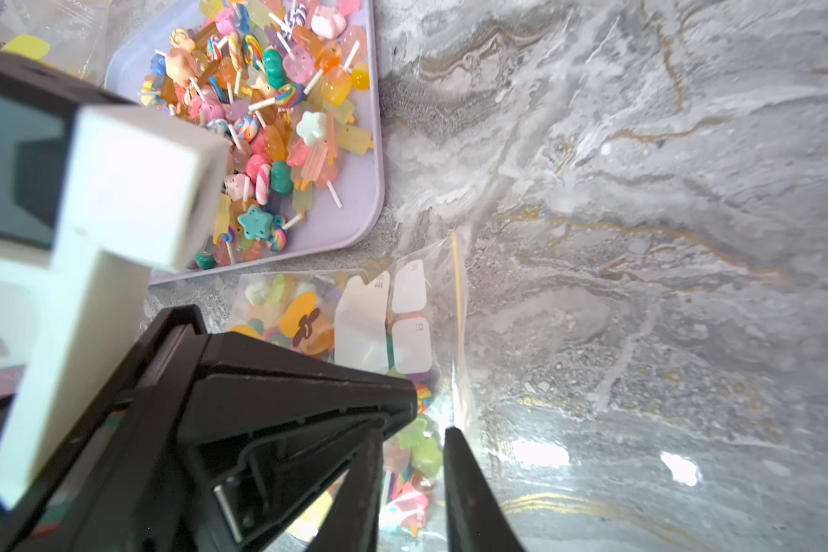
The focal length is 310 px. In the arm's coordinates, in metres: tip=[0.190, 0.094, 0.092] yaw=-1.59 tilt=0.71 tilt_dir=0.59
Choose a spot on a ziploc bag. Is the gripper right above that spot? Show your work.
Ziploc bag: pixel (382, 323)
Spot straight below the gripper: (479, 382)
Offset right in the picture: about -0.040 m
Offset up in the picture: about 0.031 m
Picture right, in the arm's axes = (cos(yaw), sin(yaw)) = (cos(-1.59), sin(-1.59)) = (-0.019, -1.000)
Picture up, in the arm's axes = (-sin(yaw), cos(yaw)) = (1.000, -0.019)
Move = offset right * picture right + offset up * picture up = -0.040 * (-0.019, -1.000) + 0.031 * (1.000, -0.019) = (0.032, 0.039) m
Goal = tip + move = (0.190, 0.094) + (0.032, 0.039) = (0.222, 0.133) m
Length of the move = sqrt(0.032^2 + 0.039^2) = 0.050 m
Lined up (within 0.02 m)? 0.050 >= 0.02, so no
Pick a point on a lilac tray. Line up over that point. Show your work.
Lilac tray: pixel (333, 229)
Spot straight below the gripper: (479, 382)
Offset right in the picture: about -0.102 m
Offset up in the picture: about 0.089 m
Picture right, in the arm's axes = (cos(yaw), sin(yaw)) = (cos(-1.59), sin(-1.59)) = (-0.019, -1.000)
Picture up, in the arm's axes = (-sin(yaw), cos(yaw)) = (1.000, -0.019)
Move = offset right * picture right + offset up * picture up = -0.102 * (-0.019, -1.000) + 0.089 * (1.000, -0.019) = (0.091, 0.100) m
Goal = tip + move = (0.190, 0.094) + (0.091, 0.100) = (0.281, 0.194) m
Length of the move = sqrt(0.091^2 + 0.100^2) = 0.135 m
Lined up to begin with (within 0.02 m)? 0.135 >= 0.02, so no
